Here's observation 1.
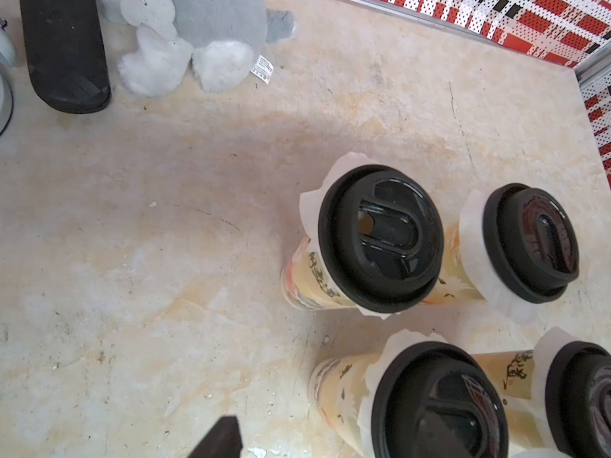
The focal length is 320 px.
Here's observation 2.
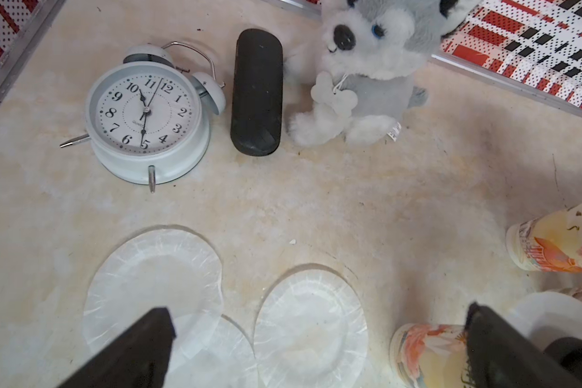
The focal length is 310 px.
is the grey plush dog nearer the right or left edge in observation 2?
right
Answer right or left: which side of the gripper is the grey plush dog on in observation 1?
left
